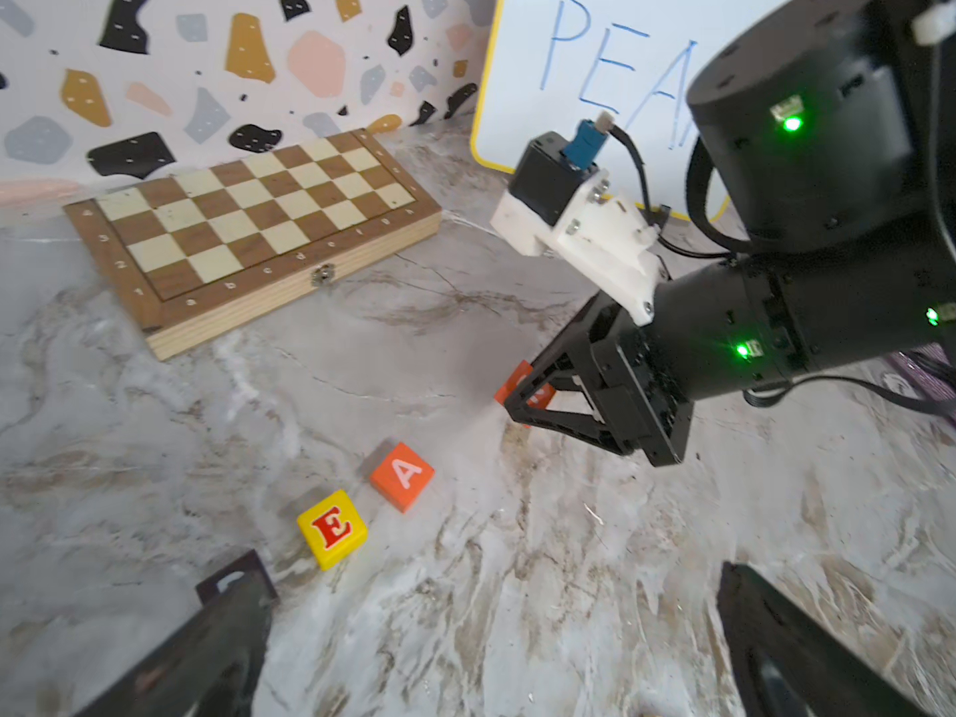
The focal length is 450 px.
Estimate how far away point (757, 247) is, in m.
0.172
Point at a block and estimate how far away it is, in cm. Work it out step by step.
Pixel: (335, 531)
Edges: (316, 504), (348, 554)
Size in the image = sqrt((348 - 316)^2 + (554 - 504)^2) = 59 px
Physical size ≈ 3.2 cm
Distance = focal length * physical size / size in the image = 450 * 3.2 / 59 = 24.4 cm
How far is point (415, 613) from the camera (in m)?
0.260
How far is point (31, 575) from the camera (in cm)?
22.3
